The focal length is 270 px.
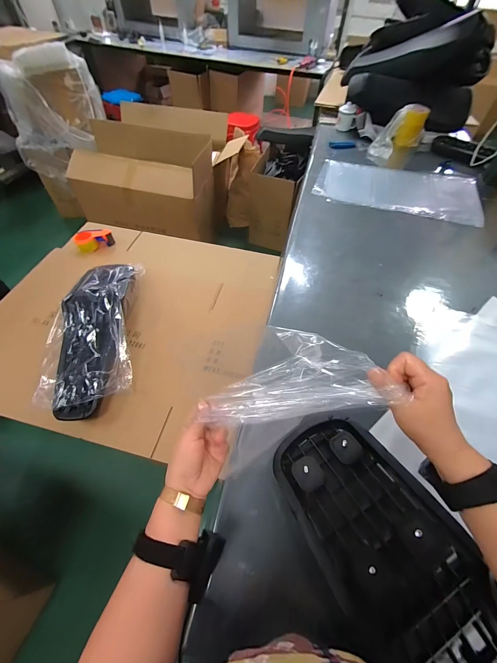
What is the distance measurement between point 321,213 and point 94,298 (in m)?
0.884

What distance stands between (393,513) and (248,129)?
2.584 m

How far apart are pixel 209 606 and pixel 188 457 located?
0.825 ft

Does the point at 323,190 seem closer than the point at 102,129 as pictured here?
Yes

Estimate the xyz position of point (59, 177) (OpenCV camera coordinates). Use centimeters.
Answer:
(-125.1, -102.0, 176.0)

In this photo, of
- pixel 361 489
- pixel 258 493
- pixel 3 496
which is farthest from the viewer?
pixel 3 496

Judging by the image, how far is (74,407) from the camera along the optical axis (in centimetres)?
75.5

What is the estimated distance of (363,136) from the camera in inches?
52.73

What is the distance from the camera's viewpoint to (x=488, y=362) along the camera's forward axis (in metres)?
0.637

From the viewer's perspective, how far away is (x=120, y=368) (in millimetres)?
820

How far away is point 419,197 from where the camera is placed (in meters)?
1.069

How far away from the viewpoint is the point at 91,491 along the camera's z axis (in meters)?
1.161

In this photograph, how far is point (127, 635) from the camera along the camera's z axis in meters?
0.261

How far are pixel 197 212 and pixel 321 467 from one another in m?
1.546

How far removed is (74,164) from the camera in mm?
1526

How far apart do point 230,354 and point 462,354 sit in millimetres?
640

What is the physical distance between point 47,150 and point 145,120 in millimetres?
686

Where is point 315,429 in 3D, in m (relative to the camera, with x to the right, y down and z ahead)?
(0.126, 0.184, 0.500)

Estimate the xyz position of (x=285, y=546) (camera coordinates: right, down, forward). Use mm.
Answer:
(63, 361, 447)

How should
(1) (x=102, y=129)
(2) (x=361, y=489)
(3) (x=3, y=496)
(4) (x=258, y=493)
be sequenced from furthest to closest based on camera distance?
(1) (x=102, y=129) > (3) (x=3, y=496) > (4) (x=258, y=493) > (2) (x=361, y=489)

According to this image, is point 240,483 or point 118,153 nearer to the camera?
point 240,483

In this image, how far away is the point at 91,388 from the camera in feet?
2.491

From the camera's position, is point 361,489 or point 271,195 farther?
point 271,195
